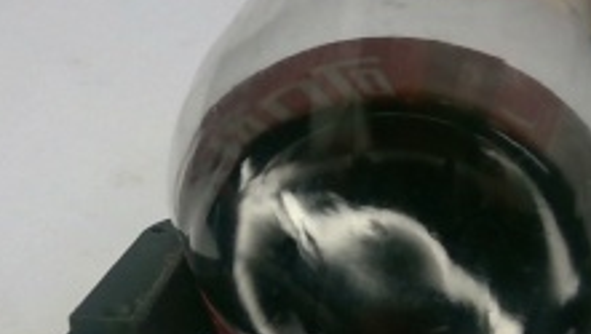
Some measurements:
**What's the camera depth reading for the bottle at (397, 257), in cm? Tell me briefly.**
The z-distance from the camera to the bottle at (397, 257) is 6.5 cm.

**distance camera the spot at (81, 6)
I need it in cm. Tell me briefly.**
In this image, the depth of the spot at (81, 6) is roughly 30.6 cm.

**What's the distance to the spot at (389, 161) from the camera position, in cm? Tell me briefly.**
The camera sees the spot at (389, 161) at a depth of 6.8 cm.

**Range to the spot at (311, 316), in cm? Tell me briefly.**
Measured from the camera, the spot at (311, 316) is 6.7 cm away.

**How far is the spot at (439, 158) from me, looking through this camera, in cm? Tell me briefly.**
The spot at (439, 158) appears at a camera distance of 6.7 cm.

